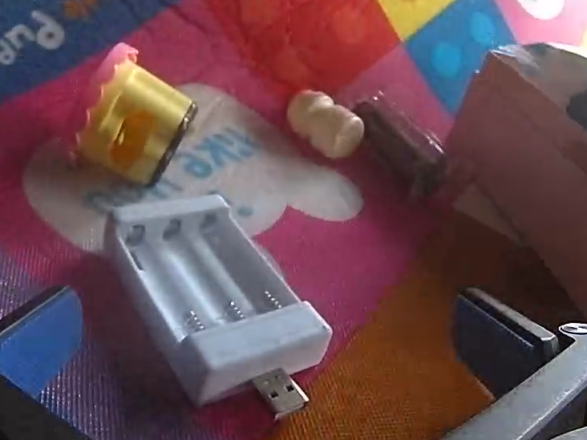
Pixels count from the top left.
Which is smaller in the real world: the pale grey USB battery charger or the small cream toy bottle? small cream toy bottle
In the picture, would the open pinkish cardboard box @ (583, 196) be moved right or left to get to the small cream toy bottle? left
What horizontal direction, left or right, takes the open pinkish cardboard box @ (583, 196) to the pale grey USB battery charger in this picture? left
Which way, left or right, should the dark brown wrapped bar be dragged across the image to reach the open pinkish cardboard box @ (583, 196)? right
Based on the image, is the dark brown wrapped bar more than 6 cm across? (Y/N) N
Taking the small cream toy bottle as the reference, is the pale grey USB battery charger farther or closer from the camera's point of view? closer
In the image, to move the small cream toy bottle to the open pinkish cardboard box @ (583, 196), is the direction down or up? down
